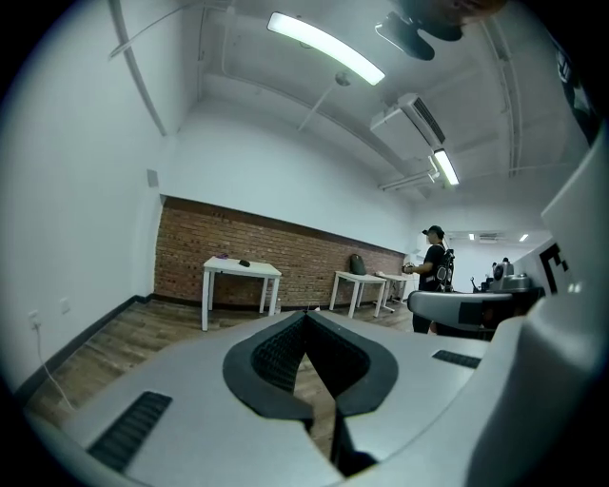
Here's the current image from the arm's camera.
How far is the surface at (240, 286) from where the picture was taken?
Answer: I'd estimate 192.3 centimetres.
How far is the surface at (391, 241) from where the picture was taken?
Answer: I'd estimate 325.1 centimetres.
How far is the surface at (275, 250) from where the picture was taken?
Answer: I'd estimate 215.5 centimetres.
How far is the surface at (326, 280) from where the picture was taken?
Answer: I'd estimate 257.4 centimetres.
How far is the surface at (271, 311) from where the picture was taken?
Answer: I'd estimate 152.8 centimetres.
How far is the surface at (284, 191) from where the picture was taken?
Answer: I'd estimate 205.2 centimetres.
